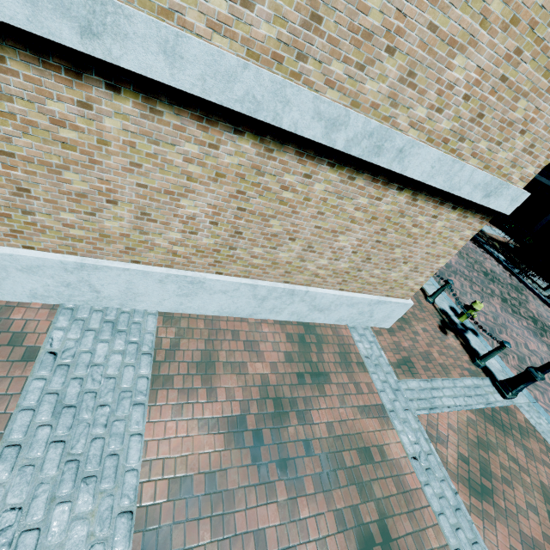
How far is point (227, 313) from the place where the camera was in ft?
15.7

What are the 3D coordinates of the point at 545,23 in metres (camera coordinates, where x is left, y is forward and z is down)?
(-2.69, 2.73, -2.50)

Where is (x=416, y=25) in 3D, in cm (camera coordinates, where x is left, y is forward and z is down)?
(-130, 253, -230)

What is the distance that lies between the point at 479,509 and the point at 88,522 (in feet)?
16.7

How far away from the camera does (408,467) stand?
4105mm

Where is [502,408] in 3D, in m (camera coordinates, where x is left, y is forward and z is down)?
(-4.84, 5.85, 2.84)

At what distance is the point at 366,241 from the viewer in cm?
437

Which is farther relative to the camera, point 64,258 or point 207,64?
point 64,258

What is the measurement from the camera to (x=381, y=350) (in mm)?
5688

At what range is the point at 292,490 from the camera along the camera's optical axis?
333 centimetres

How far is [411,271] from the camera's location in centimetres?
517

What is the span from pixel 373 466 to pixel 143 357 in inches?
141

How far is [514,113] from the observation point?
3.35m

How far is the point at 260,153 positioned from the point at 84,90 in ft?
5.44

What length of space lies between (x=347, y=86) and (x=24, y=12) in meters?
2.63

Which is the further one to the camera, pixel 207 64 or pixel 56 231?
pixel 56 231

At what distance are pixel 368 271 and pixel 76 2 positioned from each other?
4663 mm

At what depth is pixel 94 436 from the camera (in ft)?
9.73

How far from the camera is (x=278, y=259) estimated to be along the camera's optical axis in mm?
4262

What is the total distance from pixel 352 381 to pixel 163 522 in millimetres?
3324

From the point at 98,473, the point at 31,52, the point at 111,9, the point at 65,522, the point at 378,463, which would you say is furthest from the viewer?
the point at 378,463

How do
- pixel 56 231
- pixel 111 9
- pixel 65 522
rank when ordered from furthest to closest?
pixel 56 231
pixel 65 522
pixel 111 9

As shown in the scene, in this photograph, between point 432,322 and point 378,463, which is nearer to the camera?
point 378,463
